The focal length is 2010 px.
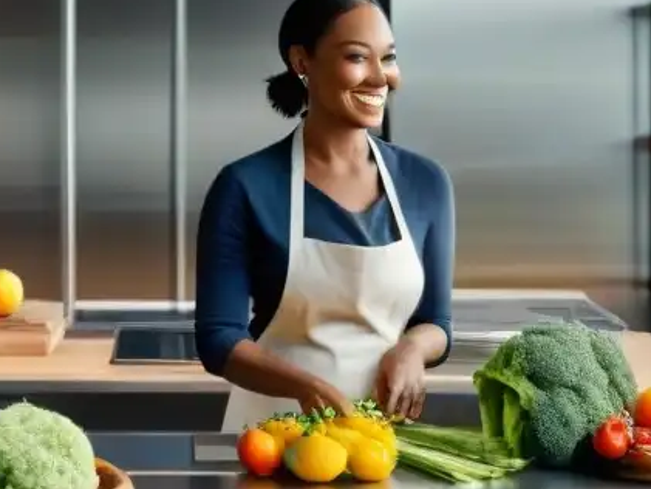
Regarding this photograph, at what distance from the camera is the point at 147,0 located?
6.47 meters

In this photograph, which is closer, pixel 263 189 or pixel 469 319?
pixel 263 189

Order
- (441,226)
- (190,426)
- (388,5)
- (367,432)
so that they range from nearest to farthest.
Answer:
1. (367,432)
2. (441,226)
3. (190,426)
4. (388,5)

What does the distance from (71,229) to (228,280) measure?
3.20 metres

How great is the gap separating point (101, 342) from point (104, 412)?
455 millimetres

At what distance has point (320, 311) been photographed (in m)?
3.56

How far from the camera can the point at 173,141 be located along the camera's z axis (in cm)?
654

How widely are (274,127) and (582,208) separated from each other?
3.58 ft

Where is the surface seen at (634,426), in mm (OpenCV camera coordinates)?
(461, 271, 3016)

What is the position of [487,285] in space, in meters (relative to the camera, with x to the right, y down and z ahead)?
(0.55, 0.14, 6.86)

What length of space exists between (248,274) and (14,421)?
89 cm

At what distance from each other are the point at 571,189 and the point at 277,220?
138 inches

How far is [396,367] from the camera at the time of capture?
3249 millimetres

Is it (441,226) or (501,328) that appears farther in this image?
(501,328)

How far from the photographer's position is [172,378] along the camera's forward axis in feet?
13.7

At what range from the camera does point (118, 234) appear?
6558mm

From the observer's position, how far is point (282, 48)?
3.47 metres

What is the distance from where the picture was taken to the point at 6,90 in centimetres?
646

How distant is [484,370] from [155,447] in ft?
1.86

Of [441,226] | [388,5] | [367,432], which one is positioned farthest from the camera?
[388,5]

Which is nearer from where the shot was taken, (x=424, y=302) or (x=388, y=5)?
(x=424, y=302)

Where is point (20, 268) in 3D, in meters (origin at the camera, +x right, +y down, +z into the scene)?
(-0.99, 0.08, 6.54)

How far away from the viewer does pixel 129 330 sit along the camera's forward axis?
4663mm
